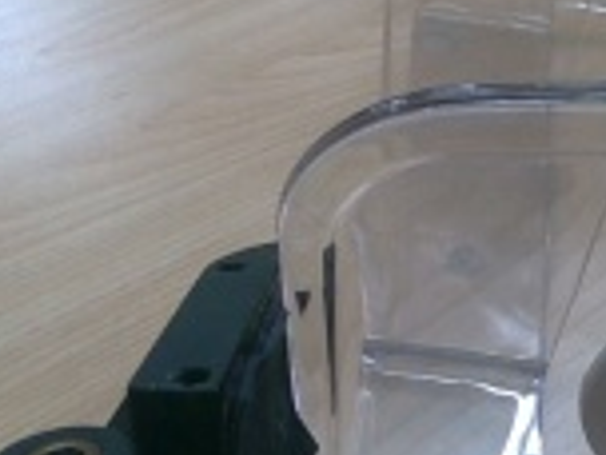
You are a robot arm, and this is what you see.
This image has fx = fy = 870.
Q: what is distance of point (576, 441) to the camera
Use a full sentence.
A: As far as I can tell, point (576, 441) is 202mm from the camera.
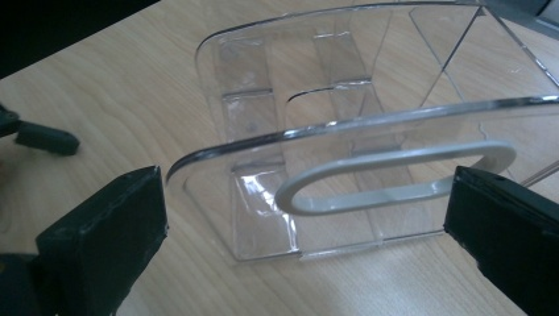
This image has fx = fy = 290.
Q: what is distance of point (168, 240) to the camera
Use a full sentence.
A: As far as I can tell, point (168, 240) is 208mm from the camera.
